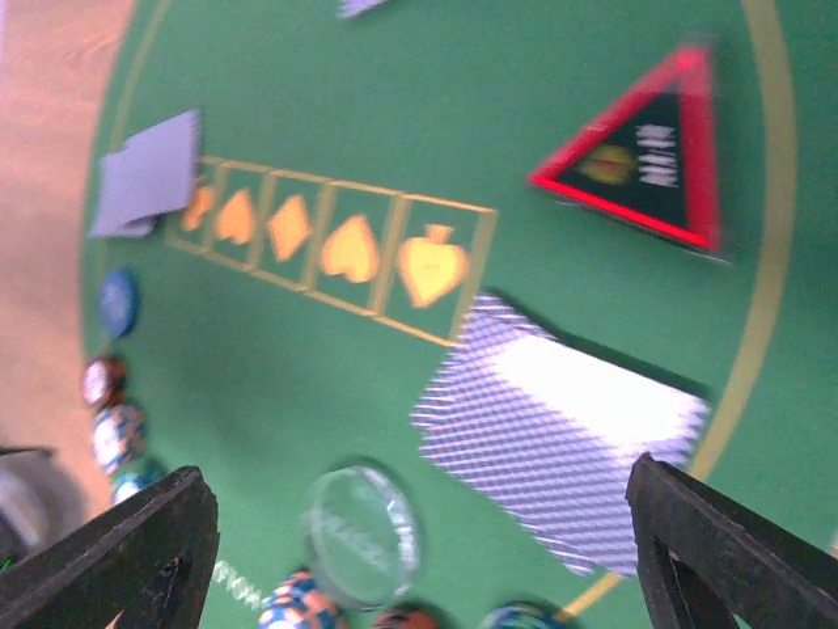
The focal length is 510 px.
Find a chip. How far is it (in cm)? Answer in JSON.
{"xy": [102, 380], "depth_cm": 34.7}
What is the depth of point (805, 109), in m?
0.14
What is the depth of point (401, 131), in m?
0.22
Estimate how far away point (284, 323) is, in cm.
26.1
